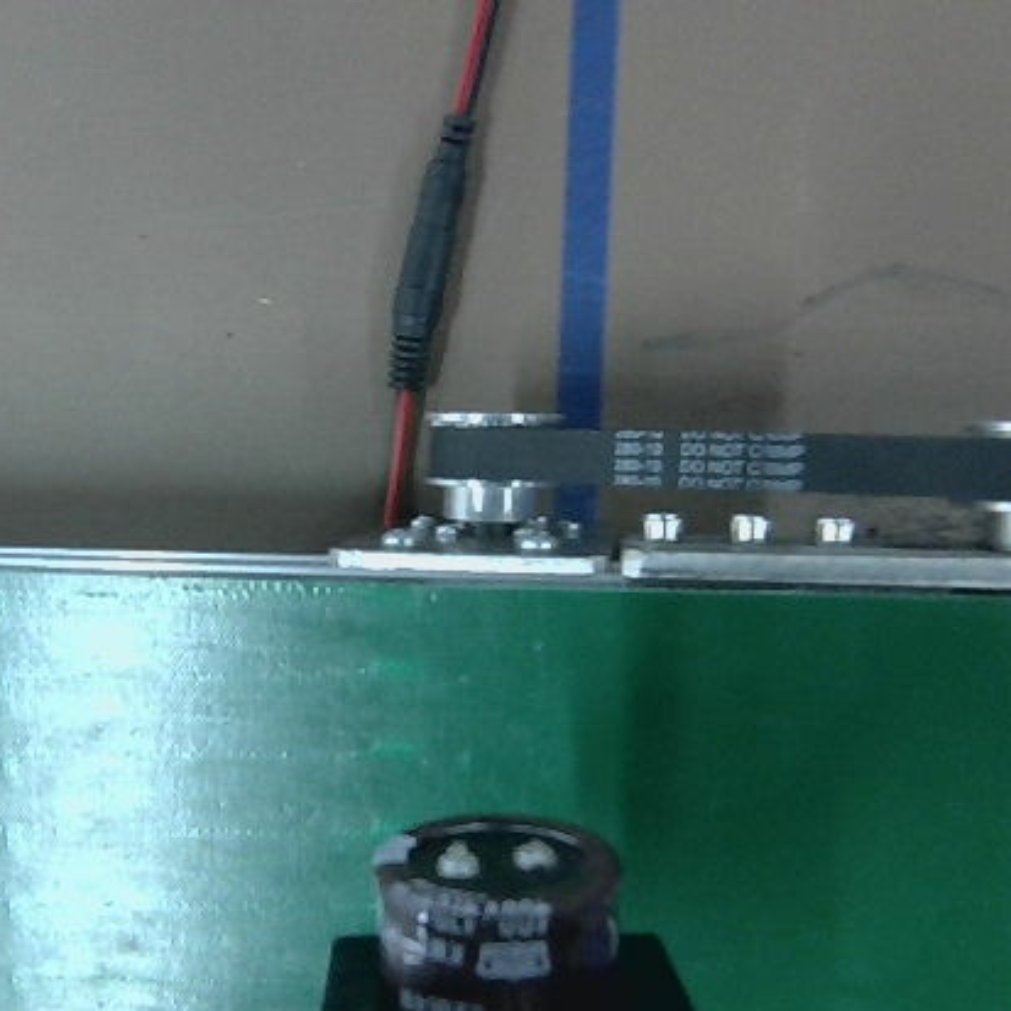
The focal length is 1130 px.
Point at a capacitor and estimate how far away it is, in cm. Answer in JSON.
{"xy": [498, 904], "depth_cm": 12.8}
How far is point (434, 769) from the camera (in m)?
0.197
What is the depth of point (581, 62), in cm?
23.8
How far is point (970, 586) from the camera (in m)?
0.177
